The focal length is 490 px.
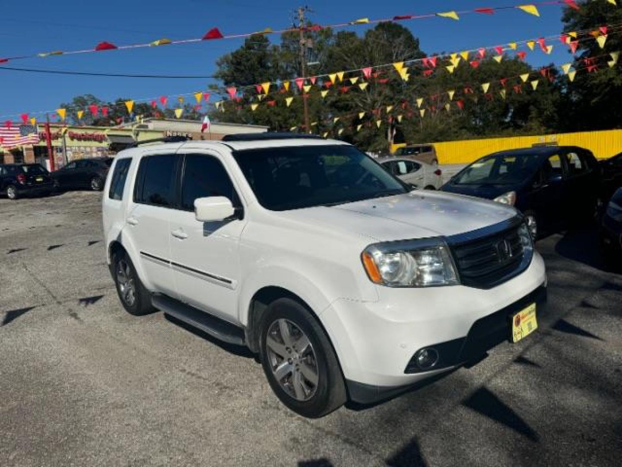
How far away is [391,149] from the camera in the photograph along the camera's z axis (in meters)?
47.6

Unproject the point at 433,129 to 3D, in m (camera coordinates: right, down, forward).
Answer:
(11.40, -9.67, 45.53)

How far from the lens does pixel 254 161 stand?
3.78m

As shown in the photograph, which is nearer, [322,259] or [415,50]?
[322,259]

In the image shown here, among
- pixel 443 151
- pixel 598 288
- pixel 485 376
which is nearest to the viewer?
pixel 485 376

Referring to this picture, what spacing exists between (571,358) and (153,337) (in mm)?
3632

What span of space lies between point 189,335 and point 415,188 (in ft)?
8.31

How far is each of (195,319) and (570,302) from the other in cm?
373

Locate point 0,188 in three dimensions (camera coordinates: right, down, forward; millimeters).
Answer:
(-13925, -2006, 21938)

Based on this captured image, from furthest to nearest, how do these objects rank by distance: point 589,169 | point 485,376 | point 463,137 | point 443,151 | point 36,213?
point 463,137
point 443,151
point 36,213
point 589,169
point 485,376

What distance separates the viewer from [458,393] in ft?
10.9

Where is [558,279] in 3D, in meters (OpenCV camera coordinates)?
(2.93, 0.54, 5.79)

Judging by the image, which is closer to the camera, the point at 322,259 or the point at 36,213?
the point at 322,259

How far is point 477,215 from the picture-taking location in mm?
3268

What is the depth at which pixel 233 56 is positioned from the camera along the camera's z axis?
71875mm

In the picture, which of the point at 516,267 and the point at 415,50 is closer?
the point at 516,267

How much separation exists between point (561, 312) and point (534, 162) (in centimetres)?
375

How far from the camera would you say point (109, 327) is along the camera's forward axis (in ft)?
16.6

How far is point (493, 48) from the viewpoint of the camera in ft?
45.2

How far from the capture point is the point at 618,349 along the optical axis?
3.87 meters

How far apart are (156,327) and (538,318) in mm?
3529

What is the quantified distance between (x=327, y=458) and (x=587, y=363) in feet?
7.29

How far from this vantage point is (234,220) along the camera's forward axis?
11.5 ft
